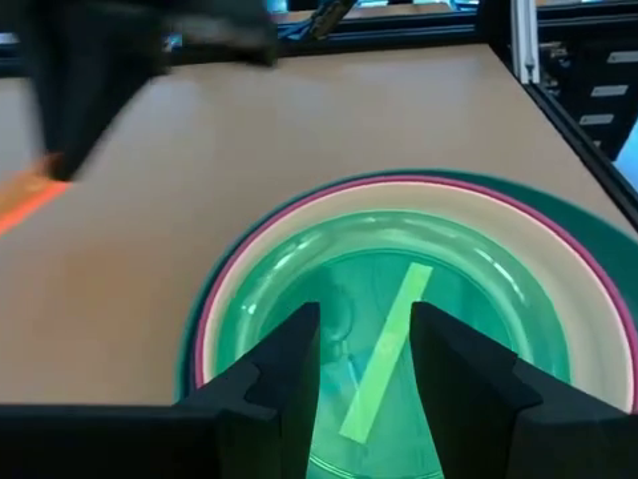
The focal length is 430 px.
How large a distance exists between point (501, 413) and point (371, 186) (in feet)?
0.656

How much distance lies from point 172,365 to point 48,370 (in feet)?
0.239

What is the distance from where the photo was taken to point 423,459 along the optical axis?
0.179m

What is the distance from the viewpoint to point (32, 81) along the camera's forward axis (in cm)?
19.8

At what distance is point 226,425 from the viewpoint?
1.36 inches

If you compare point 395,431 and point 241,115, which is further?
point 241,115

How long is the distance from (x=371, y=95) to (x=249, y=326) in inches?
12.96

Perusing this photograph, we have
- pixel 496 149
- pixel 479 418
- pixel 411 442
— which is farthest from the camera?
pixel 496 149

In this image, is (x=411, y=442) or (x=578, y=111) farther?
(x=578, y=111)

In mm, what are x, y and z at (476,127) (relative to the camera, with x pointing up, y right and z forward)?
(106, 148, 403)

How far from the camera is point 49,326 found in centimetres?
27.0

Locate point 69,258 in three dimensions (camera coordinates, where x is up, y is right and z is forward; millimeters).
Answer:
(-14, -181, 312)

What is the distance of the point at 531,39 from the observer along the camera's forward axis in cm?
46.7

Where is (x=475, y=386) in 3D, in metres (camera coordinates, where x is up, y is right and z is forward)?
(-0.024, 0.025, 0.069)

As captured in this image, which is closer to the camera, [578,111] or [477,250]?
[477,250]

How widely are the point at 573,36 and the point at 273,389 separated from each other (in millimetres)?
645

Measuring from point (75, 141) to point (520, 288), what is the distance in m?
0.227

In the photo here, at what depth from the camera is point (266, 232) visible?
24.3 cm

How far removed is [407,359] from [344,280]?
55 mm

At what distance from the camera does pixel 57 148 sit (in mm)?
203

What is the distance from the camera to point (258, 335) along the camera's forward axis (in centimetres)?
21.3

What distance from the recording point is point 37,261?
1.023 feet

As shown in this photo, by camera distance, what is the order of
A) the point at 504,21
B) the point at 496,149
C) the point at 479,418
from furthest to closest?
the point at 504,21, the point at 496,149, the point at 479,418
